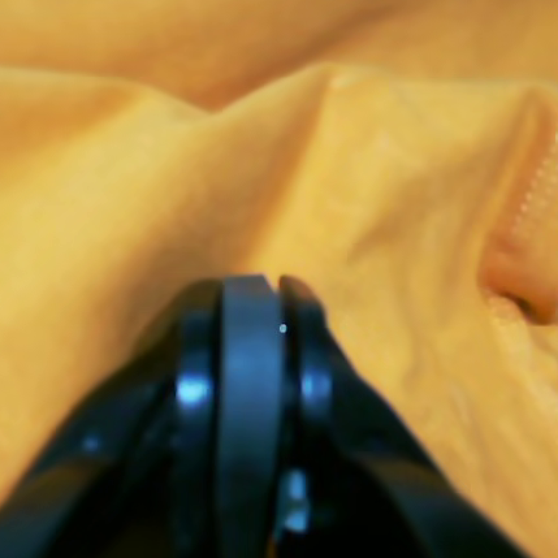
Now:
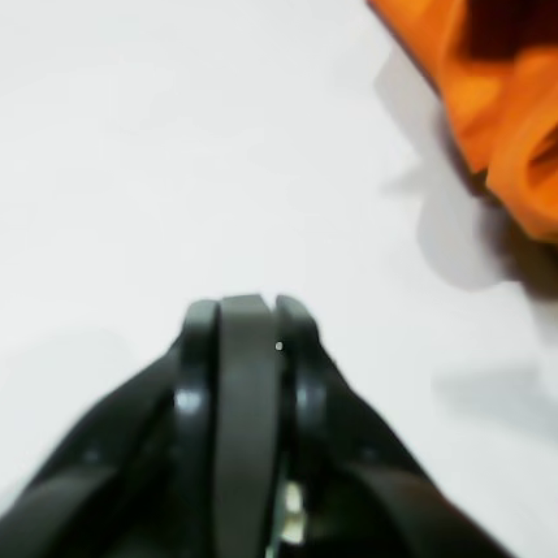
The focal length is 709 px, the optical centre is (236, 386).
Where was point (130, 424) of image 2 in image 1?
on the gripper
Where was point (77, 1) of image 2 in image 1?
out of view
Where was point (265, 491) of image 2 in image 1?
on the gripper
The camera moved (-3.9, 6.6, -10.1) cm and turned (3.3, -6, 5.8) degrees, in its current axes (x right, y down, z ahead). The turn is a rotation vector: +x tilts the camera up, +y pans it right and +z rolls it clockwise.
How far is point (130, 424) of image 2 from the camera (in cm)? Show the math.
Same point in image 1: it moves with the camera, so can't triangulate
Estimated depth ≈ 9.0 cm
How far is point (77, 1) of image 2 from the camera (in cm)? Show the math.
Same point in image 1: out of view, so can't triangulate
Estimated depth ≈ 16.1 cm
